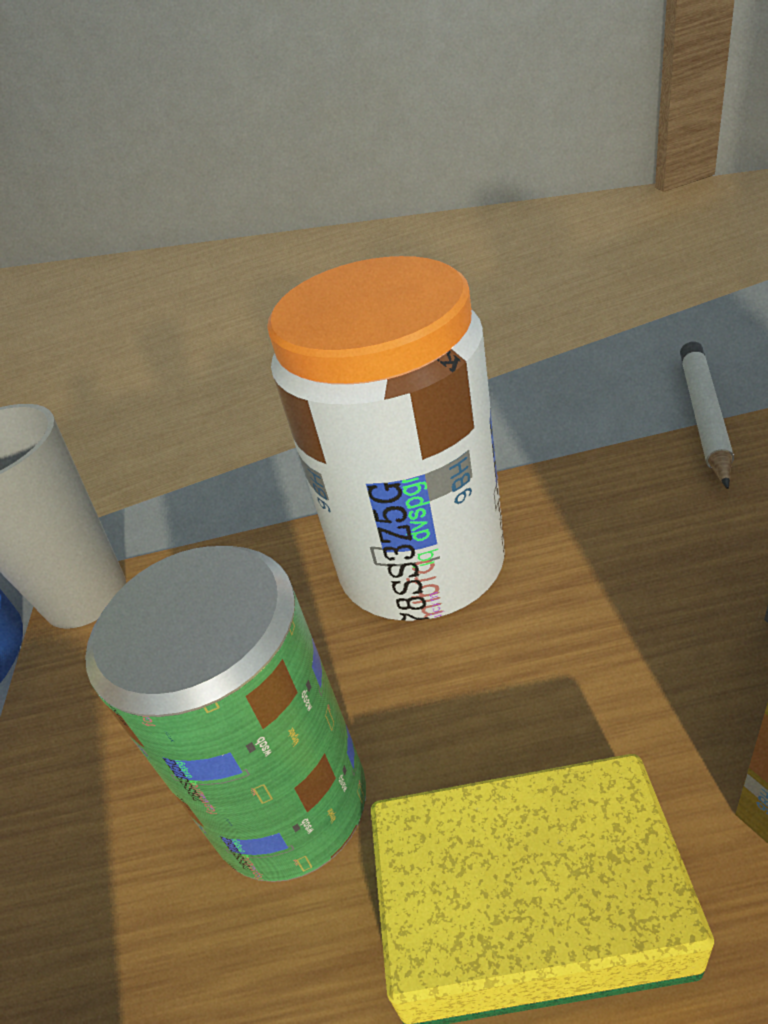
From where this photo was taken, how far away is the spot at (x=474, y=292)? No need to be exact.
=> About 234 cm.
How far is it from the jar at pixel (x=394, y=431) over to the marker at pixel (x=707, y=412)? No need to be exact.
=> I'd say 23 cm.
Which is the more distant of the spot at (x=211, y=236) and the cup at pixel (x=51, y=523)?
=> Looks like the spot at (x=211, y=236).
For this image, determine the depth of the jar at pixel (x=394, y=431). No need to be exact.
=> 28 cm from the camera.
